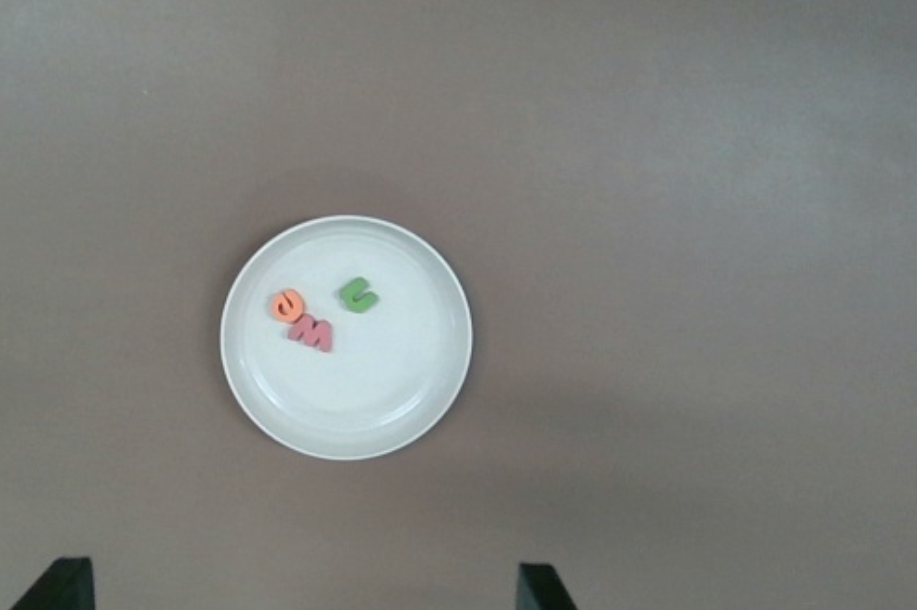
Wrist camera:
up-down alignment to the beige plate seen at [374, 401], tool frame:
down: 5.9 centimetres
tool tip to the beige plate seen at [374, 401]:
43.5 centimetres
